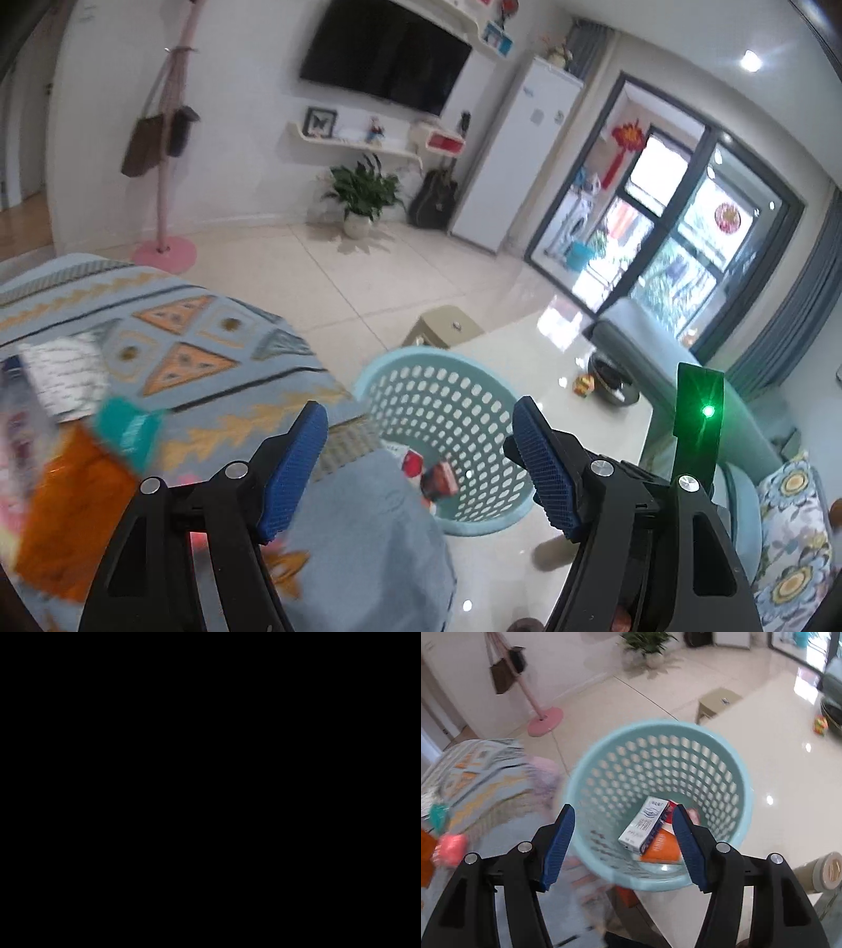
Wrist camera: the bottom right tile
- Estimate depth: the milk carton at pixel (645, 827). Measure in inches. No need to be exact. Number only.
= 16
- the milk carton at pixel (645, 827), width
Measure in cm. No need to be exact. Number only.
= 6
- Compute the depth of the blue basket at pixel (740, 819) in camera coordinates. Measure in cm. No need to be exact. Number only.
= 20
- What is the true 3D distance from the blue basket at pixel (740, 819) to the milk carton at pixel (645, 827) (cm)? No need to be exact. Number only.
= 23
